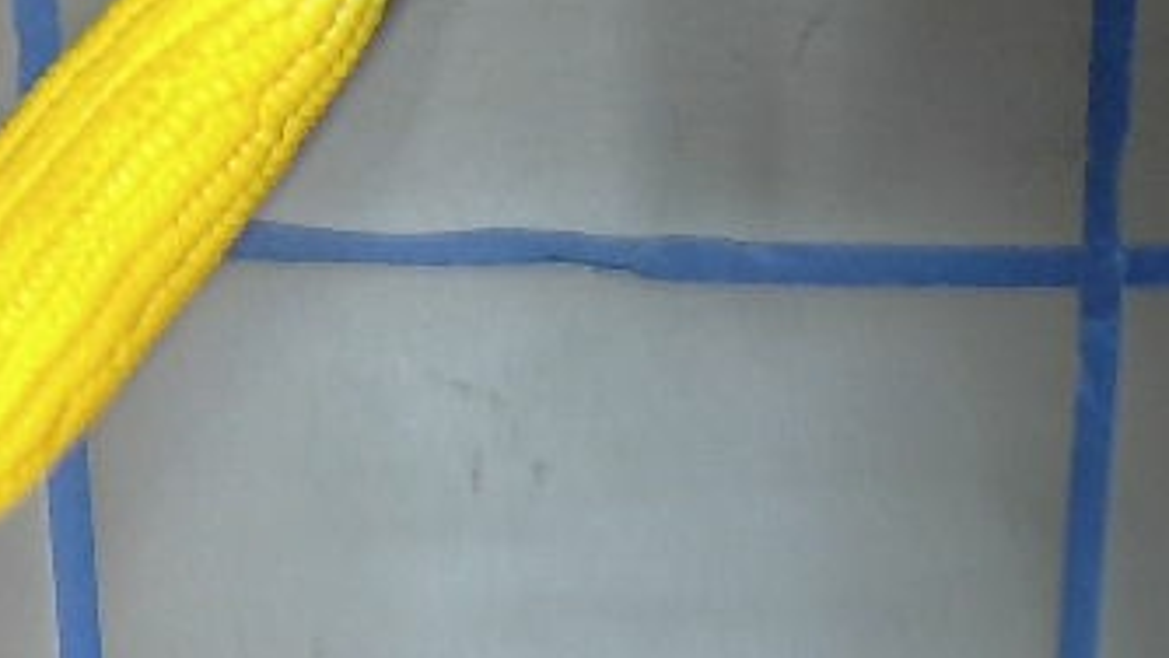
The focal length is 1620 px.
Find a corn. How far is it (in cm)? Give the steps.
Location: (50, 264)
Edge pixels: (30, 92), (226, 245)
Apparent size = √((226 − 30)² + (245 − 92)²) = 249 px
Physical size ≈ 4.8 cm
Distance from the camera = focal length × physical size / apparent size = 1620 × 4.8 / 249 = 31.2 cm
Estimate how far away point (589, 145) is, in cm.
36.2
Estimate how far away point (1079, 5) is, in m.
0.360
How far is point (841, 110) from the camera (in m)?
0.363
